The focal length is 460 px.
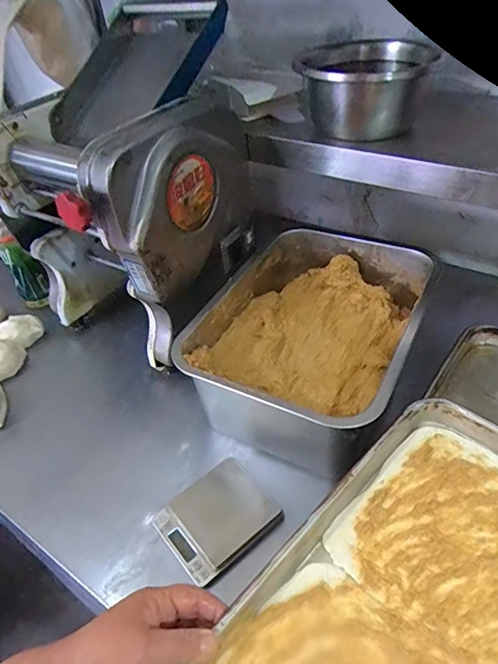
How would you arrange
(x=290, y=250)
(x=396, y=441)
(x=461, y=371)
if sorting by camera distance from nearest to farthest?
1. (x=396, y=441)
2. (x=461, y=371)
3. (x=290, y=250)

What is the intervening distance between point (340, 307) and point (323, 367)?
4.08 inches

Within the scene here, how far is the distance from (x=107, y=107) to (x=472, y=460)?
0.722 m

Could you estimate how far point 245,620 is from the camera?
37.5 centimetres

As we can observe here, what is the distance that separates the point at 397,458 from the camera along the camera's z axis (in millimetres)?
472

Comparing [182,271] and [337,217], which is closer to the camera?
[182,271]

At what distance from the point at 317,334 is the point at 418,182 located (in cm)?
24.2

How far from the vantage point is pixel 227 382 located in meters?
0.518

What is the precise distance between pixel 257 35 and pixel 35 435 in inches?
32.08

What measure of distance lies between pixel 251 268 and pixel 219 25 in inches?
13.42

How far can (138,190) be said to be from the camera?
1.795ft

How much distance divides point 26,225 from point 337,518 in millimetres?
620

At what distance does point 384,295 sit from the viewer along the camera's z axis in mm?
702

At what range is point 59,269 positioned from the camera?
786mm

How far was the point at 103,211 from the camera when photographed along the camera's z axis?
54.3 centimetres

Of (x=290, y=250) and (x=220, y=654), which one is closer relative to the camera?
(x=220, y=654)

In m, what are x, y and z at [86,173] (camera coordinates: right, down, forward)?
(-0.185, -0.180, 0.528)

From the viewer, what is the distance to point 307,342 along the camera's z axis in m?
0.674

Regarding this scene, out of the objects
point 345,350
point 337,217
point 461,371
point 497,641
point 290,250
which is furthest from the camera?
point 337,217

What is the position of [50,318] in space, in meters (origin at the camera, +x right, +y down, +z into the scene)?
(-0.388, -0.026, 0.909)

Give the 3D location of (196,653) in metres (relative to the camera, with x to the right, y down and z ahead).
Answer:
(-0.039, 0.238, 0.344)

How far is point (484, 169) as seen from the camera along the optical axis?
1.743 ft
